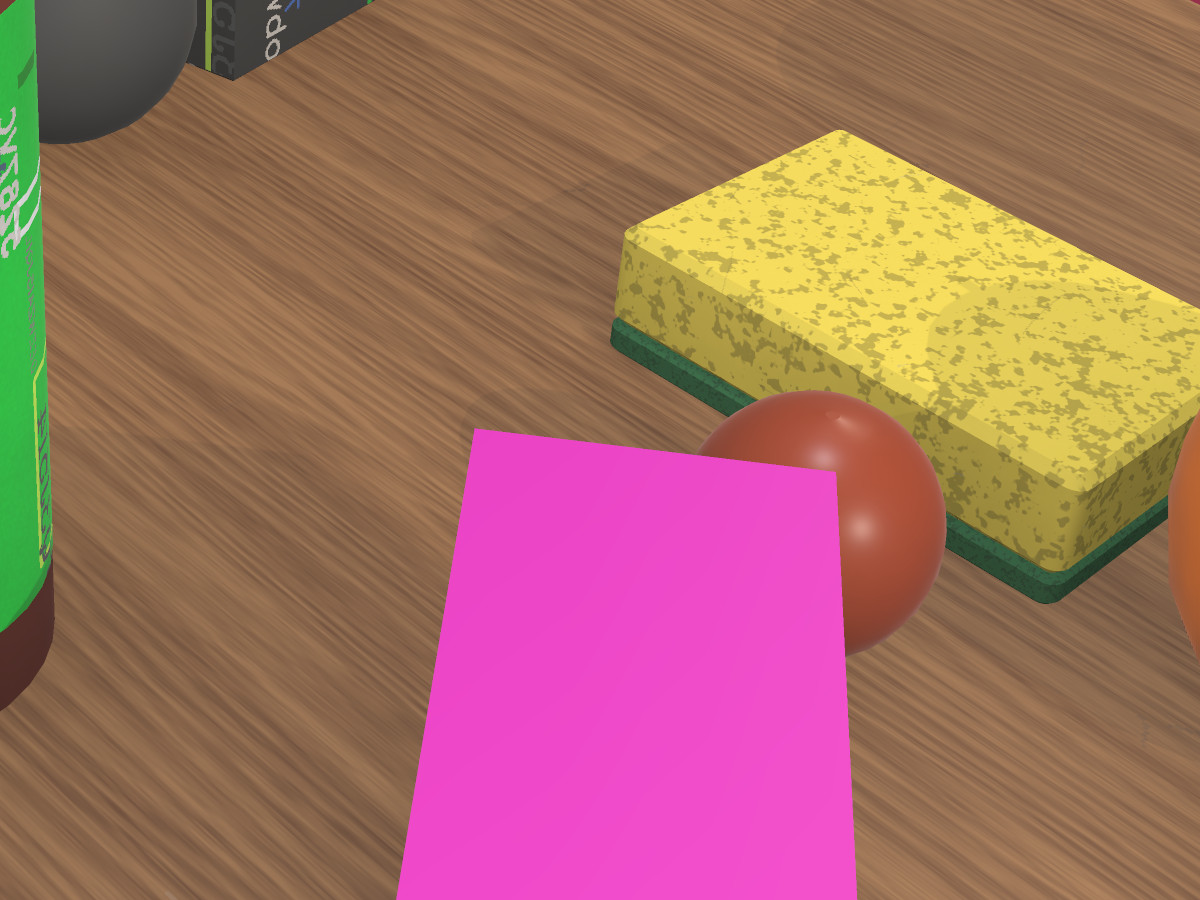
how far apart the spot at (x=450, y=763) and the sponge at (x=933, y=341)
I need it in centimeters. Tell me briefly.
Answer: About 17.9 centimetres.
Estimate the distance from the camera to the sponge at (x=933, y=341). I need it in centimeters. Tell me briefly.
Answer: The depth is 40.9 centimetres.
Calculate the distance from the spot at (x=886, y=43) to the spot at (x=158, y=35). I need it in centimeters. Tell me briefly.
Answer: Roughly 18.9 centimetres.
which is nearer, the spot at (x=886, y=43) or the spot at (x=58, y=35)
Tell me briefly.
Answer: Pretty sure it's the spot at (x=58, y=35).
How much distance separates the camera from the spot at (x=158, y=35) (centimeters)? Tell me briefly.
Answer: That's 45.9 centimetres.
